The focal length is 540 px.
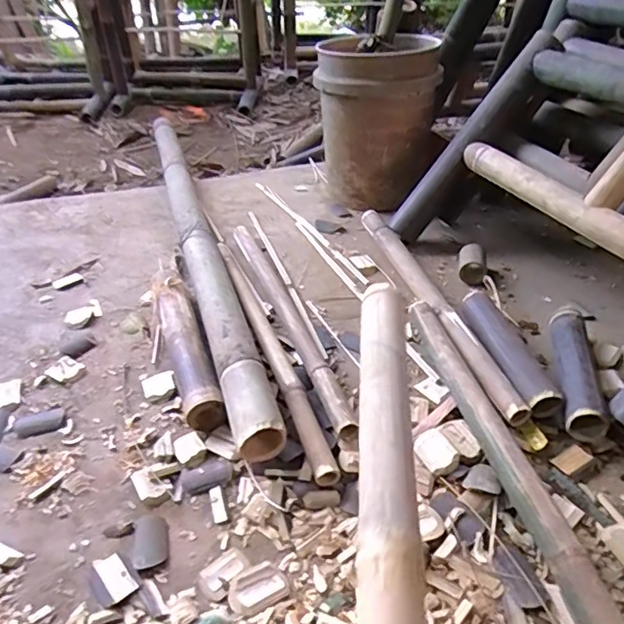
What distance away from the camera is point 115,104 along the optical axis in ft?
7.982

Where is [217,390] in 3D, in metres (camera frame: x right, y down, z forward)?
(-0.138, 0.115, 0.785)

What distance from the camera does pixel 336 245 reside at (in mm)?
1203

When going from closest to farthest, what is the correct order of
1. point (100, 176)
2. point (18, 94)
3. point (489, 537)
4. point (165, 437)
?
point (489, 537), point (165, 437), point (100, 176), point (18, 94)

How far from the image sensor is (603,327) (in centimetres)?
96.1

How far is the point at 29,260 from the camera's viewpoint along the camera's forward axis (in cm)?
118.7

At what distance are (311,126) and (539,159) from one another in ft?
4.686

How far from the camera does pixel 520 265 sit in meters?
1.130

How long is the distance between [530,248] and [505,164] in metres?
0.239

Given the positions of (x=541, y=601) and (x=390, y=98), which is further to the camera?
(x=390, y=98)

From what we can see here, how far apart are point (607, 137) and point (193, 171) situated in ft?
4.634

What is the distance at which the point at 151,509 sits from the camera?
27.49 inches

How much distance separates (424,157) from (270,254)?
0.522 metres

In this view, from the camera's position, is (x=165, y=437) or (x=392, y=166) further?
(x=392, y=166)

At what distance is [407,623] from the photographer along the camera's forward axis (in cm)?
39.6

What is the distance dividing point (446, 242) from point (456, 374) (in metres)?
0.463

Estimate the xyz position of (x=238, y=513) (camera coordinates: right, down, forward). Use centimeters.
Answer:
(-9.5, 25.9, 69.2)

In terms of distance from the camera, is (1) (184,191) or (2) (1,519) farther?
(1) (184,191)

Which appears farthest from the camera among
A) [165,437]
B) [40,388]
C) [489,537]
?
[40,388]

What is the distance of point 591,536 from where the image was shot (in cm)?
65.0

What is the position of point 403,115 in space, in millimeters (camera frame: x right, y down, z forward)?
(207, -444, 1209)

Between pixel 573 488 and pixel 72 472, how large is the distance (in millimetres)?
674

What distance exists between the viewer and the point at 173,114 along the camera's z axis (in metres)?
2.496
